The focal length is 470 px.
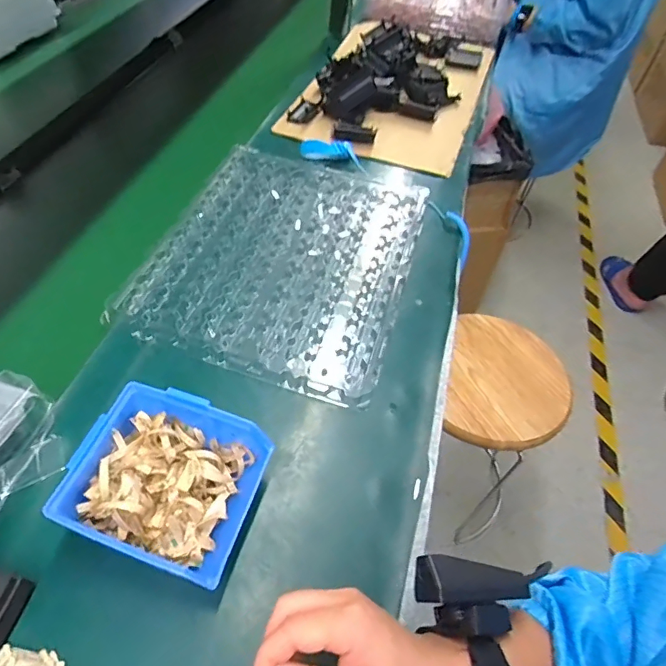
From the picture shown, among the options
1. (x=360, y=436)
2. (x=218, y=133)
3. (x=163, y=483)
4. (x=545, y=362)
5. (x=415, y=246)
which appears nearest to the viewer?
(x=163, y=483)

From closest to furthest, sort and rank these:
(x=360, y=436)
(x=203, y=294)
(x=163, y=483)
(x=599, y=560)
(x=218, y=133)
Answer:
(x=163, y=483) → (x=360, y=436) → (x=203, y=294) → (x=218, y=133) → (x=599, y=560)

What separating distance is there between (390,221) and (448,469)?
2.702ft

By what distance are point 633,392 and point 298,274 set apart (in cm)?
138.2

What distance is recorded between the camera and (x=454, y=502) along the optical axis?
1.19 meters

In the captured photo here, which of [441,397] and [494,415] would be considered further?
[494,415]

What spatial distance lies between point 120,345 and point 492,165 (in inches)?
42.88

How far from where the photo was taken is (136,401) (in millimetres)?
383

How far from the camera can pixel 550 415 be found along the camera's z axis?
0.84 meters

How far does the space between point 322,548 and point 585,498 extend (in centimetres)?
112.3

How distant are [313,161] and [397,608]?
59.7 cm

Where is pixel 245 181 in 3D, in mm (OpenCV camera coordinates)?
(-129, -218, 675)

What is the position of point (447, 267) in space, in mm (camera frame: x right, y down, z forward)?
(144, -83, 620)

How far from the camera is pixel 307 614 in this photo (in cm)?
26.9

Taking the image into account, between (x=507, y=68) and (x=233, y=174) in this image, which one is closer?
(x=233, y=174)

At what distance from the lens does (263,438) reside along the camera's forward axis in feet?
1.25

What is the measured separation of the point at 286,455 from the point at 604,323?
5.345 ft

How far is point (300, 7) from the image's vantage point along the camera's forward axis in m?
1.24

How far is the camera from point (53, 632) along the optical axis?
1.014ft

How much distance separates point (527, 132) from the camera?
1.61 m

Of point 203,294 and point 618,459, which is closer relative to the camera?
point 203,294

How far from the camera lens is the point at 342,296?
552mm

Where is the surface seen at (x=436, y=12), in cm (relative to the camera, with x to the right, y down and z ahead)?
(21.6, -68.7, 106.4)
